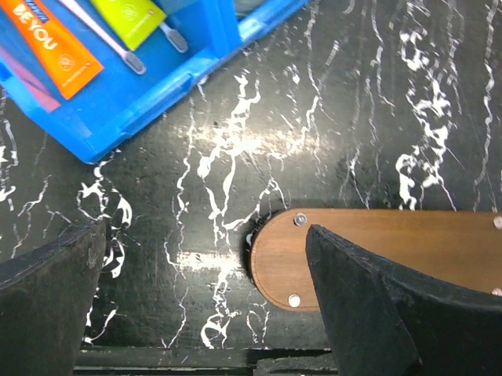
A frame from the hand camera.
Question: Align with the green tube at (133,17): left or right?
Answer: Left.

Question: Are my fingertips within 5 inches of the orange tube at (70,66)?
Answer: No.

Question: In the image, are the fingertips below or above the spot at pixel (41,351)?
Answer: Above.

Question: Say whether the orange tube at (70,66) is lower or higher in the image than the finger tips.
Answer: Higher.

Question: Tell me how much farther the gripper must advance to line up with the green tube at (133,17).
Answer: About 23.8 centimetres.

